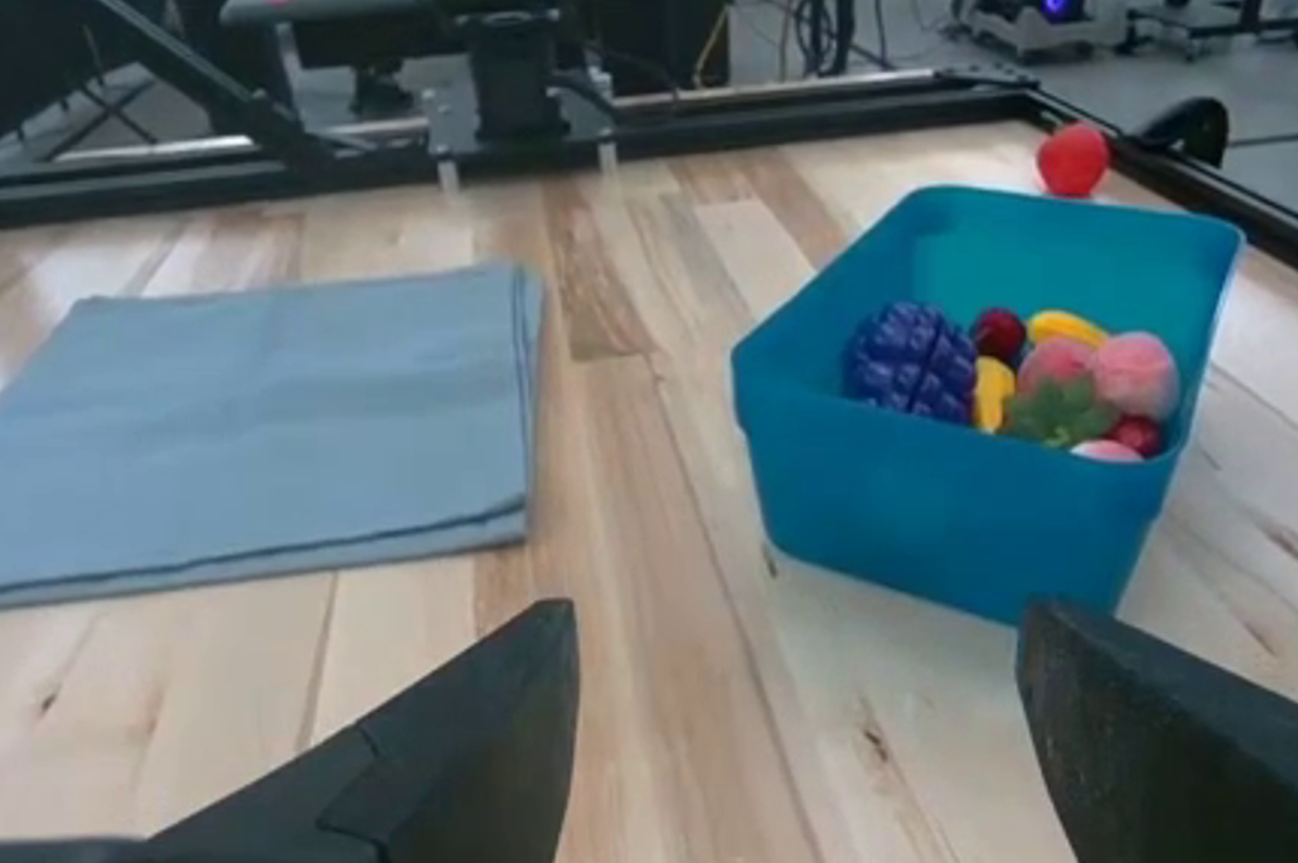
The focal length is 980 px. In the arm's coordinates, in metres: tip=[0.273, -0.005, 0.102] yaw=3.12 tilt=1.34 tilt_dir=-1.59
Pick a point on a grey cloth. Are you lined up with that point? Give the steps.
Grey cloth: pixel (194, 429)
Where the gripper would land if lowered vertically: below the picture
Error right in the picture ≈ -0.221 m
Error up in the picture ≈ 0.253 m
Picture right, in the arm's axes = (cos(yaw), sin(yaw)) = (cos(3.12), sin(3.12)) = (-1.000, 0.022)
Picture up, in the arm's axes = (-sin(yaw), cos(yaw)) = (-0.022, -1.000)
Move = error right × picture right + error up × picture up = -0.221 × (-1.000, 0.022) + 0.253 × (-0.022, -1.000) = (0.215, -0.258) m
Target = tip + move = (0.273, -0.005) + (0.215, -0.258) = (0.488, -0.263) m
Distance to move = √(0.215² + (-0.258)²) = 0.336 m
Lined up (within 0.02 m)? 0.336 ≥ 0.02, so no
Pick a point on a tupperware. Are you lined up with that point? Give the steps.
Tupperware: pixel (946, 505)
Where the gripper would land if lowered vertically: below the picture
Error right in the picture ≈ 0.054 m
Error up in the picture ≈ 0.137 m
Picture right, in the arm's axes = (cos(yaw), sin(yaw)) = (cos(3.12), sin(3.12)) = (-1.000, 0.022)
Picture up, in the arm's axes = (-sin(yaw), cos(yaw)) = (-0.022, -1.000)
Move = error right × picture right + error up × picture up = 0.054 × (-1.000, 0.022) + 0.137 × (-0.022, -1.000) = (-0.057, -0.136) m
Target = tip + move = (0.273, -0.005) + (-0.057, -0.136) = (0.216, -0.141) m
Distance to move = √((-0.057)² + (-0.136)²) = 0.147 m
Lined up (within 0.02 m)? 0.147 ≥ 0.02, so no
